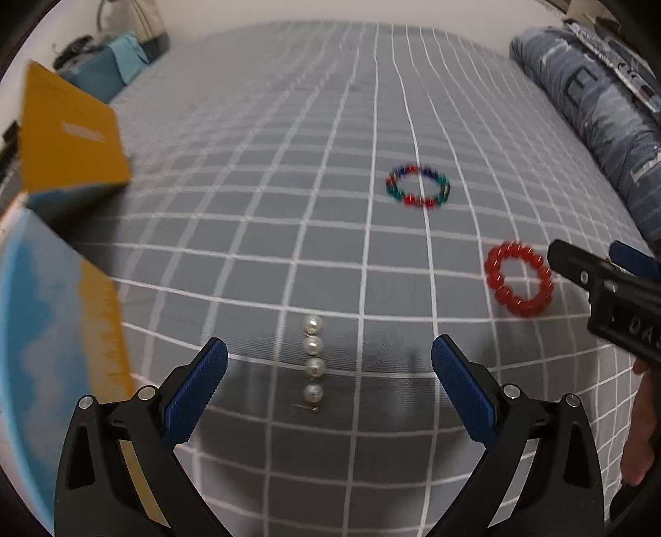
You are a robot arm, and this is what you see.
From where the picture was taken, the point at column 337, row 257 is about 184 mm away.
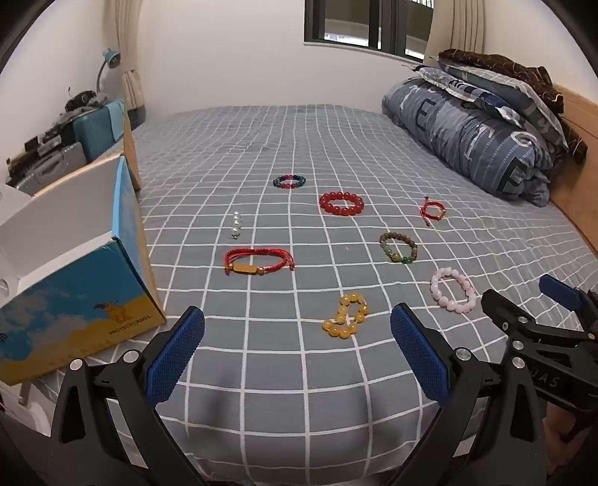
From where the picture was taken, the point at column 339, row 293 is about 242 mm away.
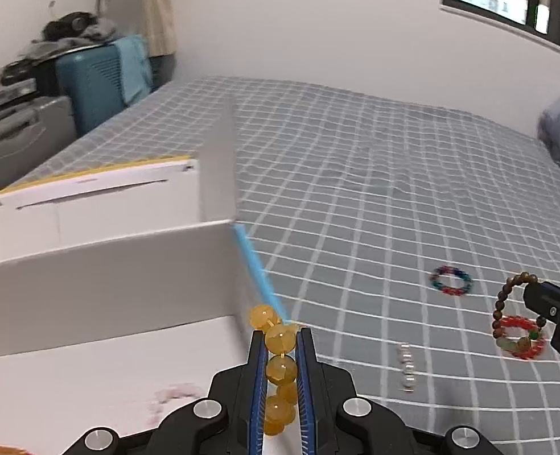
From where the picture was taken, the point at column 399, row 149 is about 885 mm away.
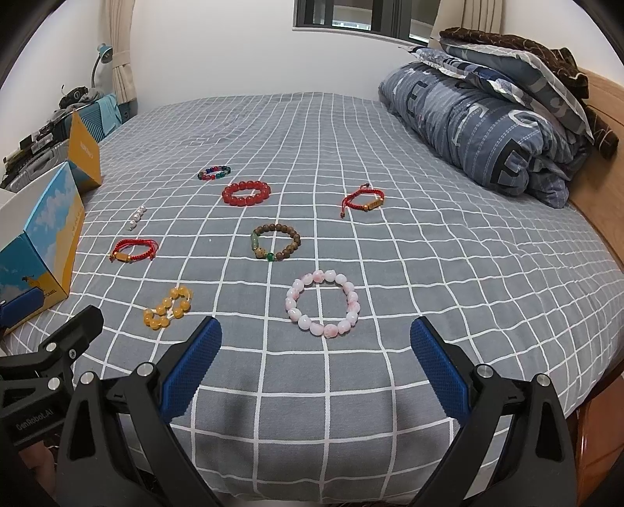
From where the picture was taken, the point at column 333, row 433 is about 130 mm away.
